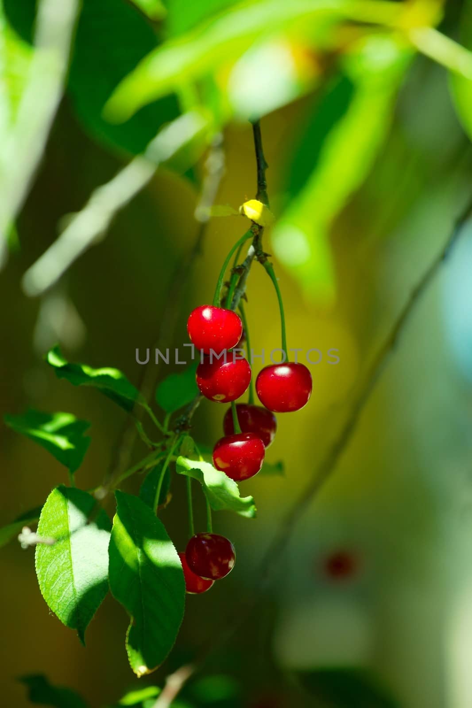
From the camera's viewpoint, the closer of the green leaf seen at (338, 158) and the cherry stem seen at (248, 350) is the green leaf.
Checking the red cherry seen at (223, 379) against pixel (214, 45), the farther from the camera turns out to be the red cherry seen at (223, 379).
Along the camera's viewing axis, the dark green leaf seen at (146, 582) is 29.1 cm out.
